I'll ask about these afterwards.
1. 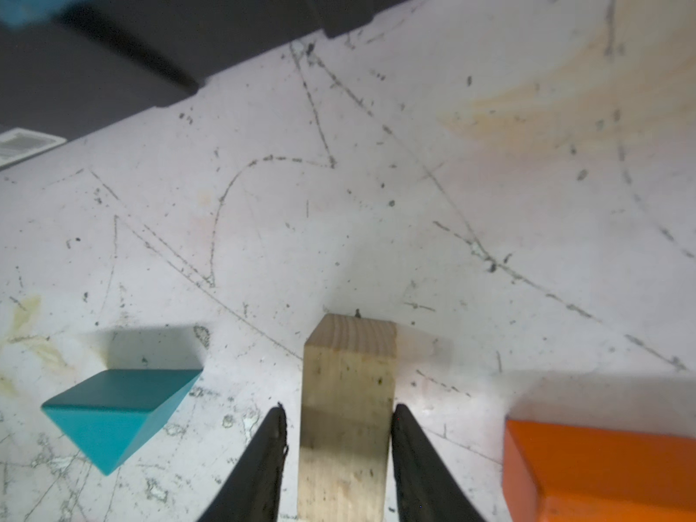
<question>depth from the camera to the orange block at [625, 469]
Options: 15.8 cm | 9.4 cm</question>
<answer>9.4 cm</answer>
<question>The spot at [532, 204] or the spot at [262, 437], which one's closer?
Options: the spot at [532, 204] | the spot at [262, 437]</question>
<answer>the spot at [262, 437]</answer>
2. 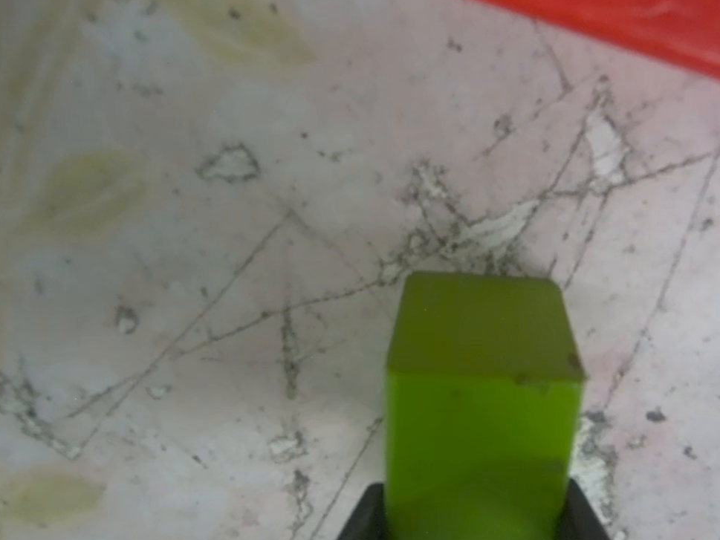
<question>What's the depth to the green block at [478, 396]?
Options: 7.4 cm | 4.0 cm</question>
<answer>7.4 cm</answer>
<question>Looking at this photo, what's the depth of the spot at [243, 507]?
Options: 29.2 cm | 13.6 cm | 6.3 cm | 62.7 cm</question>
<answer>13.6 cm</answer>
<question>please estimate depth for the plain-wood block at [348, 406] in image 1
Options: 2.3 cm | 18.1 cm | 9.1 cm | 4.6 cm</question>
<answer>9.1 cm</answer>
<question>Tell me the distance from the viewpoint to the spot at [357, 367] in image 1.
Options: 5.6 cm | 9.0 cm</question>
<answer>9.0 cm</answer>
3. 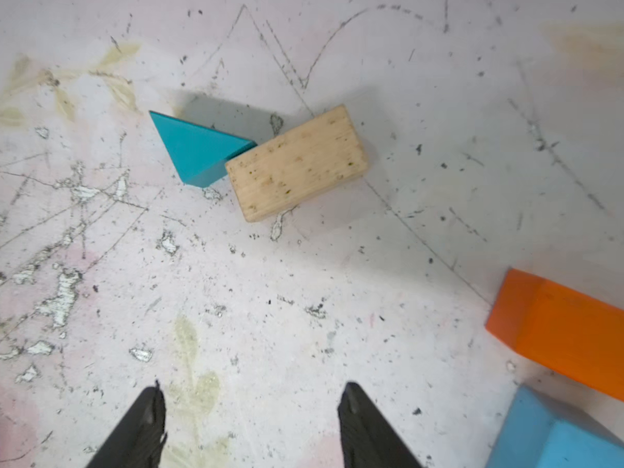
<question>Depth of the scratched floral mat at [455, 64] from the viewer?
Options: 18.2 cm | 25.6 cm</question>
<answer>18.2 cm</answer>
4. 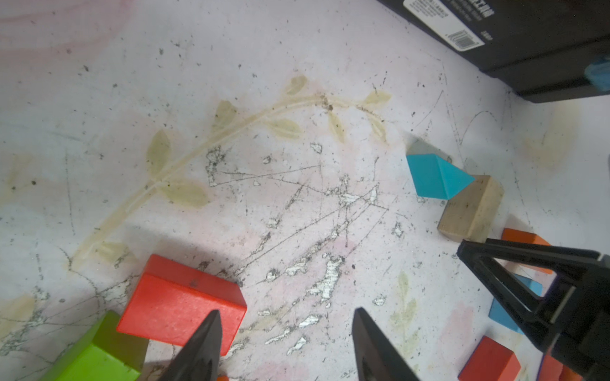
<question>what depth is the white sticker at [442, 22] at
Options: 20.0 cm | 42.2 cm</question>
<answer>20.0 cm</answer>
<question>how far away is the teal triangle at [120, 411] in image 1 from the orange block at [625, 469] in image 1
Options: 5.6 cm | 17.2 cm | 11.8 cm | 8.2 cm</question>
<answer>17.2 cm</answer>
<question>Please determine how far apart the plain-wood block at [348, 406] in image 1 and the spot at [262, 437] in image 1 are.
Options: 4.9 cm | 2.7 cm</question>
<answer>2.7 cm</answer>
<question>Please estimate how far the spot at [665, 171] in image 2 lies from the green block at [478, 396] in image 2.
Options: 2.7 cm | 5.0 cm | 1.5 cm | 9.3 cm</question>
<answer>5.0 cm</answer>
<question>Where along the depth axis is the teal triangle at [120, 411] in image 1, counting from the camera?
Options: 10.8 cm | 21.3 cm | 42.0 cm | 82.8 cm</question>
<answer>10.8 cm</answer>
